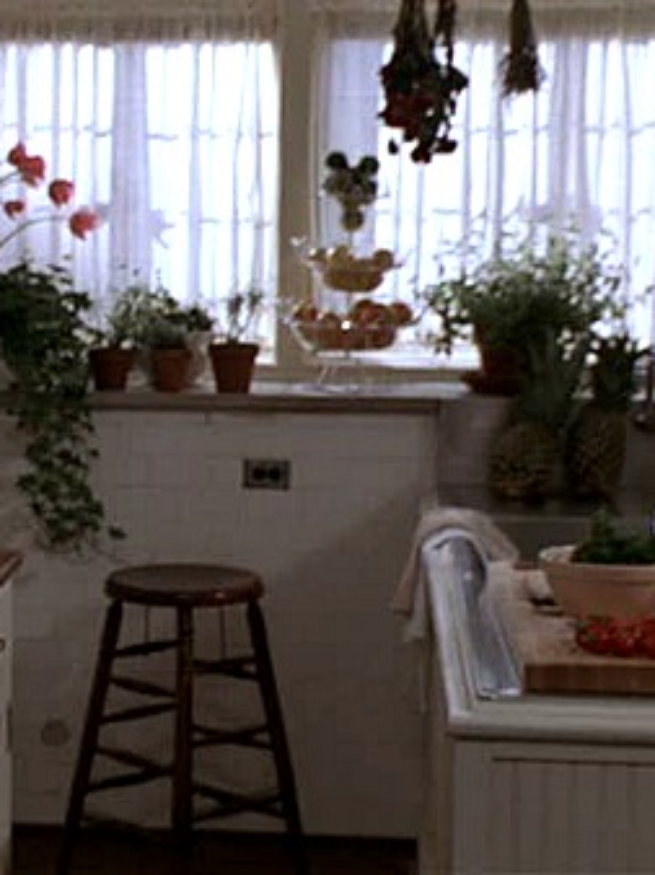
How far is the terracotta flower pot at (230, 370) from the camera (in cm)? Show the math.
Opposite edges: (233, 340), (233, 394)
Physical span ≈ 12.8 cm
Apparent span = 394 - 340 = 54 px
Focal length ≈ 1980 px
Depth = focal length × physical span / apparent span = 1980 × 12.8 / 54 = 469.3 cm
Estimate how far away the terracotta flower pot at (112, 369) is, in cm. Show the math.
Opposite edges: (88, 358), (135, 358)
Physical span ≈ 11.4 cm
Apparent span = 135 - 88 = 47 px
Depth = focal length × physical span / apparent span = 1980 × 11.4 / 47 = 480.3 cm
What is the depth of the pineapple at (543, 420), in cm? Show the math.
Opposite edges: (554, 337), (523, 503)
Physical span ≈ 38.1 cm
Apparent span = √((554 - 523)² + (503 - 337)²) = 169 px
Depth = focal length × physical span / apparent span = 1980 × 38.1 / 169 = 446.4 cm
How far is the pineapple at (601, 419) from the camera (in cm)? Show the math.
Opposite edges: (622, 334), (584, 501)
Physical span ≈ 38.7 cm
Apparent span = √((622 - 584)² + (501 - 334)²) = 171 px
Depth = focal length × physical span / apparent span = 1980 × 38.7 / 171 = 448.1 cm
